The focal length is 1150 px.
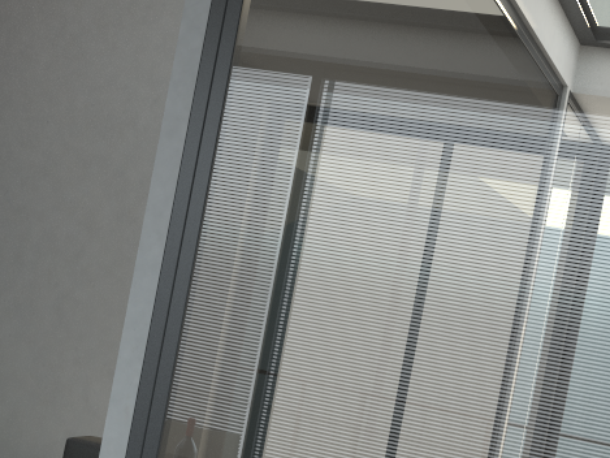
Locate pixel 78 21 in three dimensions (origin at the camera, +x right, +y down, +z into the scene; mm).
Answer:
(-1426, -1309, 7625)

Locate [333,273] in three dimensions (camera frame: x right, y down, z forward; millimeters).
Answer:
(48, 75, 1920)

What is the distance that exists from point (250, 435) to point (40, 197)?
19.3 feet

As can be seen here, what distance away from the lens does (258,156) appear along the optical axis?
2.00 metres

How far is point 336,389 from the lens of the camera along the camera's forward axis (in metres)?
1.89

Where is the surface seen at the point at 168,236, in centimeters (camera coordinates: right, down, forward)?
(-23, 1, 204)

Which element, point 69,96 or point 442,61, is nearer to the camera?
point 442,61

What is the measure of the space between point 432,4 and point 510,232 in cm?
40

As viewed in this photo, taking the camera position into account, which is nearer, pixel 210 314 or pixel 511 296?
pixel 511 296

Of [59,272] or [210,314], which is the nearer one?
[210,314]

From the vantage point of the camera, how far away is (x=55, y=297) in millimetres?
7446

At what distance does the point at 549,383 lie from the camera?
1.76m

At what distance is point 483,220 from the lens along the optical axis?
1.84m

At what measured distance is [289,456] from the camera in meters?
1.91

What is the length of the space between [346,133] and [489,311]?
1.27 feet

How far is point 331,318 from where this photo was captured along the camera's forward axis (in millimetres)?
1911

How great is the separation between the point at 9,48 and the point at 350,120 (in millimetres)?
6250

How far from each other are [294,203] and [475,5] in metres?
0.44

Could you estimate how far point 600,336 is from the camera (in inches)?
68.7

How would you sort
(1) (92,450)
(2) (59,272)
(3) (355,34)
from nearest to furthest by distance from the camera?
(3) (355,34)
(1) (92,450)
(2) (59,272)

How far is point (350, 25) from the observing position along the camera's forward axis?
196 centimetres

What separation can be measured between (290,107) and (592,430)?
738mm

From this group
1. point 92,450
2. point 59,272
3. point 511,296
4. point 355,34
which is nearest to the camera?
point 511,296
